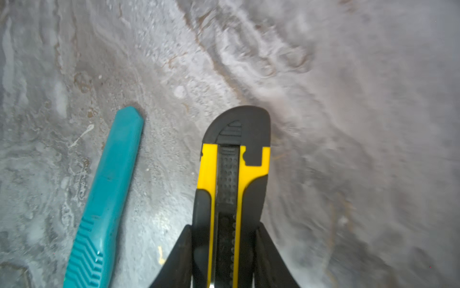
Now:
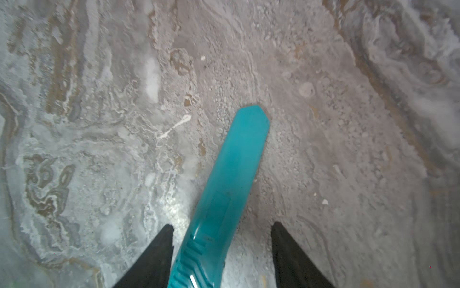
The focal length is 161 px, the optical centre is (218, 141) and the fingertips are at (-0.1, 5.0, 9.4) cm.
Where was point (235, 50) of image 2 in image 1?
[124, 67]
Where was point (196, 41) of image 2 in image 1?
[93, 64]
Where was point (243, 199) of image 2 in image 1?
[124, 181]
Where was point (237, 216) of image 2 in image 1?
[119, 195]
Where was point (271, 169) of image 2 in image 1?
[158, 158]
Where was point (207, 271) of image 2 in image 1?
[97, 244]
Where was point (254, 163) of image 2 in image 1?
[131, 151]
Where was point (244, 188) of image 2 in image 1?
[123, 172]
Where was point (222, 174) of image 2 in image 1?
[106, 164]
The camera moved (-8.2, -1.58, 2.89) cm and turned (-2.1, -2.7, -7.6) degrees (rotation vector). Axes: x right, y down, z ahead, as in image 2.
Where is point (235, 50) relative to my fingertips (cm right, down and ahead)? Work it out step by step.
In image 1: (124, 67)
Lens distortion: small
Without the rotation = (124, 67) rotated by (2.1, 2.7, 7.6) degrees = (143, 50)
Shift in x = 143 - 235 = -92 px
Pixels from centre = 143 - 218 = -75 px
Depth = (focal length * move right - pixels from centre * move ahead) / shift = (161 * (-8.2) - (-75) * 2.89) / (-92) = (-1320.2 - (-216.75)) / (-92) = -1103.45 / (-92) = 12.0 cm
Right of the camera: about 1.2 cm
Down from the camera: about -6.3 cm
Offset = (right, down, depth) - fingertips = (1.2, -6.3, 12.0) - (-0.1, 5.0, 9.4) = (1.3, -11.3, 2.6) cm
Would the fingertips close on that exact spot? no
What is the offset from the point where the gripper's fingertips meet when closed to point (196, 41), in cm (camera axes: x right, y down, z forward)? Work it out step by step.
In image 1: (93, 64)
Lens distortion: small
Without the rotation = (93, 64) rotated by (2.1, 2.7, 7.6) degrees = (114, 44)
Shift in x = 114 - 196 = -82 px
Pixels from centre = 114 - 218 = -104 px
Depth = (focal length * move right - pixels from centre * move ahead) / shift = (161 * (-8.2) - (-104) * 2.89) / (-82) = (-1320.2 - (-300.56)) / (-82) = -1019.64 / (-82) = 12.4 cm
Right of the camera: about -1.7 cm
Down from the camera: about -7.2 cm
Offset = (right, down, depth) - fingertips = (-1.7, -7.2, 12.4) - (-0.1, 5.0, 9.4) = (-1.6, -12.2, 3.0) cm
Would the fingertips close on that exact spot? no
